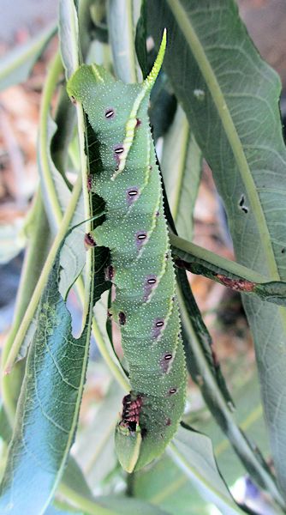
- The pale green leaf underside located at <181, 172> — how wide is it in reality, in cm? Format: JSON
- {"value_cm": 0.8}
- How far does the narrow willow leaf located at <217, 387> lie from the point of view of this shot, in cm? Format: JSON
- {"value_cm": 14.8}
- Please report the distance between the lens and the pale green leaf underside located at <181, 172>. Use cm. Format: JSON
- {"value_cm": 16.5}
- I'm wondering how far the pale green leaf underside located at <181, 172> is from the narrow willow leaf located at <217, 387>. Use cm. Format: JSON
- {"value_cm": 4.6}
